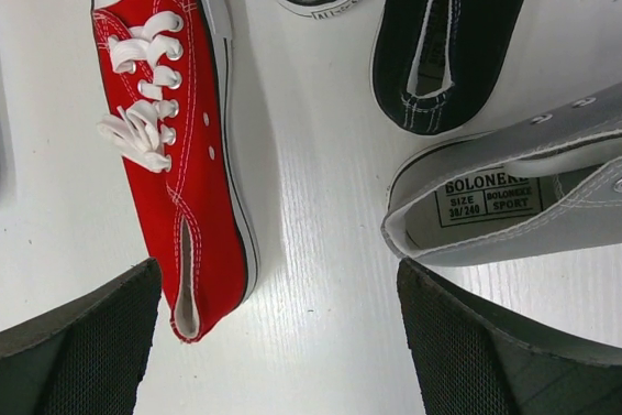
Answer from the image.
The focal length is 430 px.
Q: How far forward must the end effector still travel before its fingertips draw even with the red shoe? Use a full sentence.
A: The red shoe lies ahead of the gripper tips, along the gripper axis, by 15.1 centimetres.
Q: Teleop check — nudging the hand 10 centimetres forward, would it still be short of the grey sneaker @ column 544, row 185? Write 1 for yes and 0 for no.
A: 0
Q: Is the grey sneaker @ column 544, row 185 left or right of the gripper, and by how much? Use a full sentence.
A: For the fingers to line up with the grey sneaker @ column 544, row 185, the hand should shift 13.3 centimetres right.
